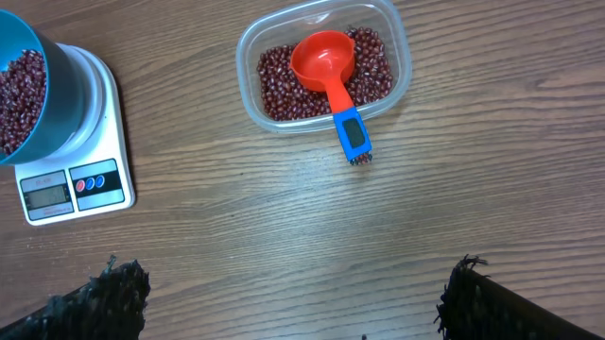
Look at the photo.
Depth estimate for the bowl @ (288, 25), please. Its depth is about 30.3 cm.
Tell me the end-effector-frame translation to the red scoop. To get to the red scoop: 2.3 cm to the right, 4.0 cm up and 27.8 cm forward.
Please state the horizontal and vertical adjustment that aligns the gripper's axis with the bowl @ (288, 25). The sideways and vertical offset from the gripper's axis to the bowl @ (288, 25) is 1.3 cm to the left and 7.5 cm up.
